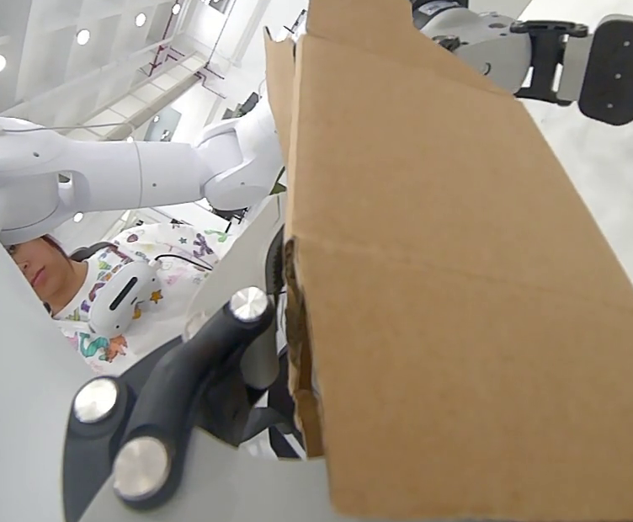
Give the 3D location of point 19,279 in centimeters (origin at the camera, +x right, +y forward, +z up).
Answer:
(-25.8, 34.7, -1.7)

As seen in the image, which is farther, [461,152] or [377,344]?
[461,152]

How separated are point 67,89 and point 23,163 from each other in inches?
250.67

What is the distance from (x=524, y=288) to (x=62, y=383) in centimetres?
39.5

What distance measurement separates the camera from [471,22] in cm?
23.9

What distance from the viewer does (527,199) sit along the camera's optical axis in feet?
0.250

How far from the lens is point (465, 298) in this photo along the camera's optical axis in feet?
0.220

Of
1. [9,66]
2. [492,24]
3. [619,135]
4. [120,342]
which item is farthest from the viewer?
[9,66]

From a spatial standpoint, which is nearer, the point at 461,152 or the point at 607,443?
the point at 607,443

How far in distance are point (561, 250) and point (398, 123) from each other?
4.4cm

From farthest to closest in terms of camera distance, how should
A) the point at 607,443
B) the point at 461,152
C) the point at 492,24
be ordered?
the point at 492,24 → the point at 461,152 → the point at 607,443

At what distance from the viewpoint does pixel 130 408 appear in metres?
0.075

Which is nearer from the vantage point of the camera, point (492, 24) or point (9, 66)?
point (492, 24)

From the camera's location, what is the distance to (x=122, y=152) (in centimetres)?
46.5

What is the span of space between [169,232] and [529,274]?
0.978 meters

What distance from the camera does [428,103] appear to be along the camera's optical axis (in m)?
0.095

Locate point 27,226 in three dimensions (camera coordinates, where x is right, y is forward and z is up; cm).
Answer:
(-33.5, 45.3, 3.8)

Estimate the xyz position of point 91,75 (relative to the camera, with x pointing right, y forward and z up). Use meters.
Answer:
(-3.407, 5.537, 2.756)

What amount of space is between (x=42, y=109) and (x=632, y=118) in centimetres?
663.7

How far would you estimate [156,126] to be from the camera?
6216mm

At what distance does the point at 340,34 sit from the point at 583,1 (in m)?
0.446

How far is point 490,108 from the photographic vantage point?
0.319 ft

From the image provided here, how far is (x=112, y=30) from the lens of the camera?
17.839ft
